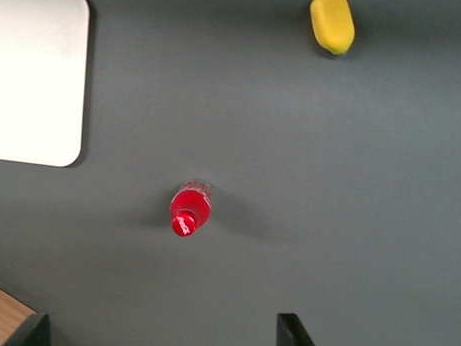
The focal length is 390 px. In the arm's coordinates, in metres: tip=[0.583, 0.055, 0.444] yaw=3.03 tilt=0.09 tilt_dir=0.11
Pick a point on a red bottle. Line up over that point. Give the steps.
Red bottle: at (191, 202)
Going straight down, the gripper lands at: (206, 178)
Error right in the image ≈ -0.013 m
Error up in the image ≈ -0.012 m
Image right, in the arm's axes = (cos(yaw), sin(yaw)) = (cos(3.03), sin(3.03)) = (-0.994, 0.111)
Image up, in the arm's axes = (-sin(yaw), cos(yaw)) = (-0.111, -0.994)
Move = error right · image right + error up · image up = -0.013 · (-0.994, 0.111) + (-0.012) · (-0.111, -0.994) = (0.014, 0.010) m
New position = tip + move = (0.583, 0.055) + (0.014, 0.010) = (0.597, 0.065) m
Length of the move = √(0.014² + 0.010²) = 0.017 m
Lined up before moving (within 0.02 m)? 0.017 < 0.02, so yes
